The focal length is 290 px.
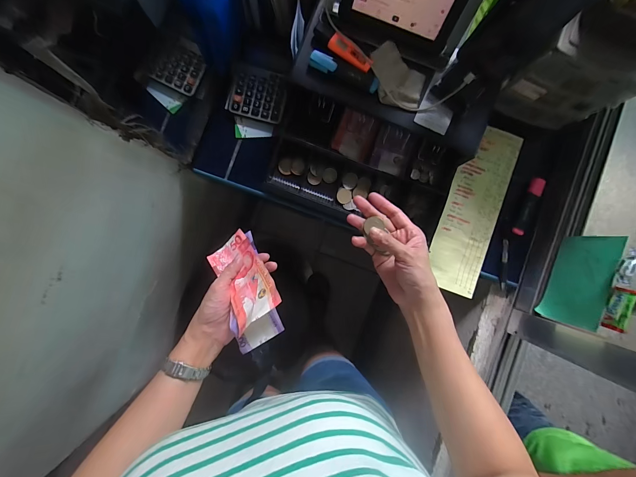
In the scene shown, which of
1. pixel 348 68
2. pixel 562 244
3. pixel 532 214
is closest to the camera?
pixel 348 68

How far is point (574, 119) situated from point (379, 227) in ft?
1.563

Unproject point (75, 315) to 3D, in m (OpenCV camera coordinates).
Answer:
(-0.330, 0.105, 0.389)

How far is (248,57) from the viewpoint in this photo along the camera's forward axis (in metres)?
0.545

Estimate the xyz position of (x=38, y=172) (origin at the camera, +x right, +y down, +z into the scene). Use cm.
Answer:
(-26.6, -6.3, 27.2)

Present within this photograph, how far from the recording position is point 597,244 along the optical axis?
462 millimetres

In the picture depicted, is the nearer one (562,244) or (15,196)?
(15,196)

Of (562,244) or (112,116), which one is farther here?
(562,244)

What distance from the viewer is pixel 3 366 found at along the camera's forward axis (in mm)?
308

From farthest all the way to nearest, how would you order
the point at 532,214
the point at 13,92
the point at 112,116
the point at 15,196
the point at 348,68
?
the point at 532,214, the point at 348,68, the point at 112,116, the point at 15,196, the point at 13,92

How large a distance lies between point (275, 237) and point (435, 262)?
85.8 cm

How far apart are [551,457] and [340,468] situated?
73.7cm

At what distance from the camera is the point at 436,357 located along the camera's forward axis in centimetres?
33.7

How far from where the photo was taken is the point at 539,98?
0.501 meters

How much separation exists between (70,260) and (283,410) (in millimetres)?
315

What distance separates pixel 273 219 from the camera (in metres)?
1.279

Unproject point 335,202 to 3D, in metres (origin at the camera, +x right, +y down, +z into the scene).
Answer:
(0.030, -0.062, 0.499)

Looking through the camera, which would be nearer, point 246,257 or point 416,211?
point 246,257

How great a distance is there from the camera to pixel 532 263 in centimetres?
56.4

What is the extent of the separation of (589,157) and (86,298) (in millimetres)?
871

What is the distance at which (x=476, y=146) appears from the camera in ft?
1.570

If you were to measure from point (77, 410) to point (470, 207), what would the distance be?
782mm

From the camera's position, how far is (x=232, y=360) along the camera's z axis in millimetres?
786
